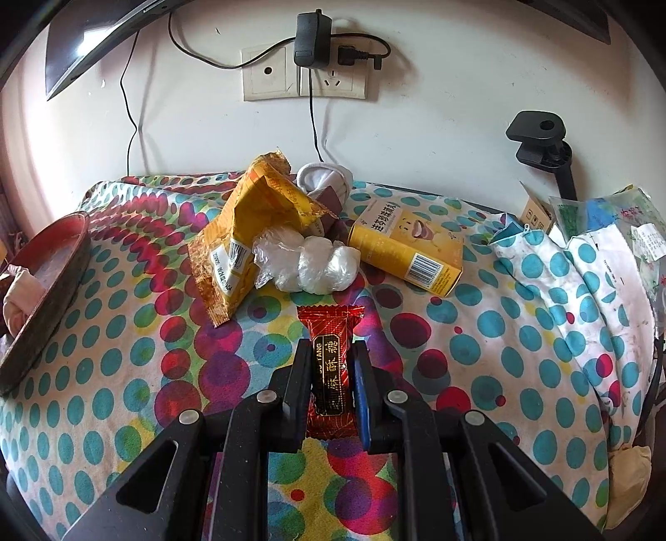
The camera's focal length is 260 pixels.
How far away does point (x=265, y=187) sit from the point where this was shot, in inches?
6.2 in.
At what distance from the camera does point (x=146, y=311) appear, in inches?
6.7 in.
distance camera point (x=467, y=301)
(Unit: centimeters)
18.4 cm.
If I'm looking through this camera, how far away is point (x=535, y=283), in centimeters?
18.7 cm.
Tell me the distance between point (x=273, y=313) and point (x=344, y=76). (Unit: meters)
0.287 m.
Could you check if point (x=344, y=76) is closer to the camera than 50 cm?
Yes.
